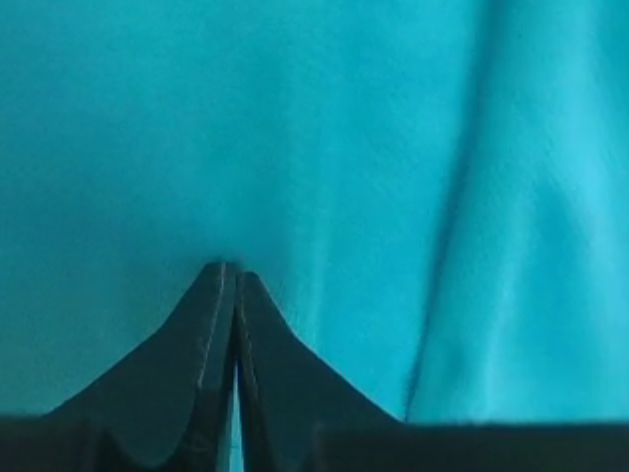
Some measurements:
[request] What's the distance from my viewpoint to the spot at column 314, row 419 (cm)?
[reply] Approx. 8.1 centimetres.
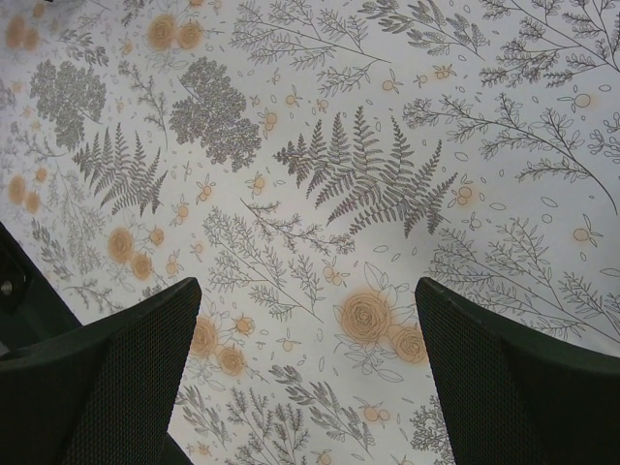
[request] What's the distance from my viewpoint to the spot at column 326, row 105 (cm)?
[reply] Approx. 32.7 centimetres.
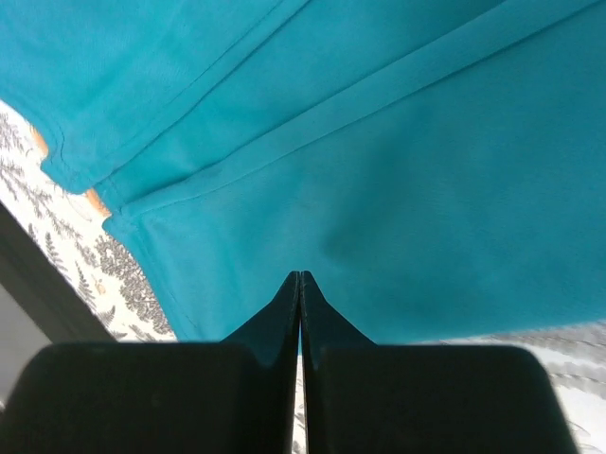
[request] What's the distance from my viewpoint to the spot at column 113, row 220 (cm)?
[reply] Approx. 21.5 centimetres.
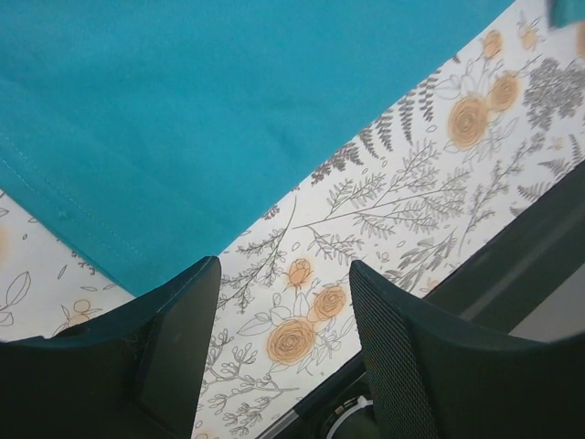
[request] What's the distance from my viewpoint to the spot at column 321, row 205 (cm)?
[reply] Approx. 24.6 centimetres.
